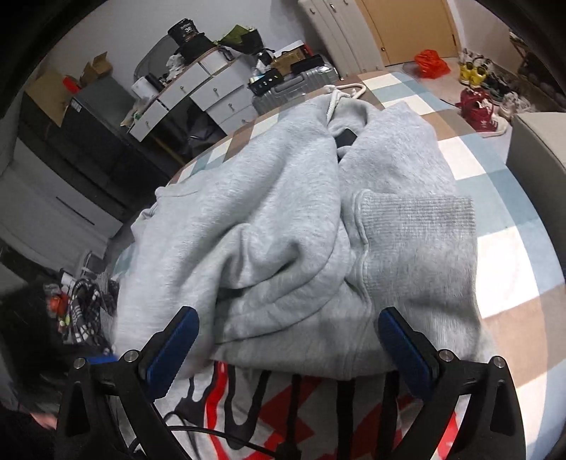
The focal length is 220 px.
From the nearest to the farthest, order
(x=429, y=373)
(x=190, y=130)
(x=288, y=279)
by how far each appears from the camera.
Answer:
(x=429, y=373) < (x=288, y=279) < (x=190, y=130)

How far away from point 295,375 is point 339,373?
0.133 feet

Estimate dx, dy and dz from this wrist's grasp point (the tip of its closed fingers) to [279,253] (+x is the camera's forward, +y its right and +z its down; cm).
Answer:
(0.6, -0.7, -3.1)

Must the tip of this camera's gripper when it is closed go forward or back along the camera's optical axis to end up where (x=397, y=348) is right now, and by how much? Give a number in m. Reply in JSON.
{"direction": "back", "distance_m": 0.048}

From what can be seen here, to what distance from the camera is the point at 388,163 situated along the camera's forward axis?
0.477 feet

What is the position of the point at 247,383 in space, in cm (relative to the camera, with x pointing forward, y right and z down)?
(15.2, -3.5, 11.4)

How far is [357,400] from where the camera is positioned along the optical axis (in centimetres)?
10.8

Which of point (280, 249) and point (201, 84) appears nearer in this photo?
point (280, 249)

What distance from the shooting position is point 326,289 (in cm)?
12.9

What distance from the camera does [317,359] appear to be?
120 millimetres

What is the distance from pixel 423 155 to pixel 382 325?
133 mm

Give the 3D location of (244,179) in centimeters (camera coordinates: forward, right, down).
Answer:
(15.7, -3.4, -4.9)

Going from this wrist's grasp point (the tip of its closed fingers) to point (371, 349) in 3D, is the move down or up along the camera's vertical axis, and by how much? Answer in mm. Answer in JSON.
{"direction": "down", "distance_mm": 22}

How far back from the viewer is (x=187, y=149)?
1512mm

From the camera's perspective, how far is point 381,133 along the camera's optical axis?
0.164 metres

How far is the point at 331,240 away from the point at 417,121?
161 millimetres

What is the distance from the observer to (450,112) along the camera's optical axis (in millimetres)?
178

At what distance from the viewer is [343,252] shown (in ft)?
0.437

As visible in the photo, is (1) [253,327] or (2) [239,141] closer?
(1) [253,327]

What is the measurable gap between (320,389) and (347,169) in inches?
6.51

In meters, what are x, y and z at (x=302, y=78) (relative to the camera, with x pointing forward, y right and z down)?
(0.802, 0.061, -0.778)

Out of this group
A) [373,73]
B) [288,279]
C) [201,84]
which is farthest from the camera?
[201,84]

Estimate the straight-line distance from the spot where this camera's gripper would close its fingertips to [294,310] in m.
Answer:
0.008

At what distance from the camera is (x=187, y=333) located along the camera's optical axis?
0.300 feet

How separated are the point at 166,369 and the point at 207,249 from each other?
3.85 inches

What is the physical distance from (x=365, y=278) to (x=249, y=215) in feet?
0.313

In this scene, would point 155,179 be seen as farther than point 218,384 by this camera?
Yes
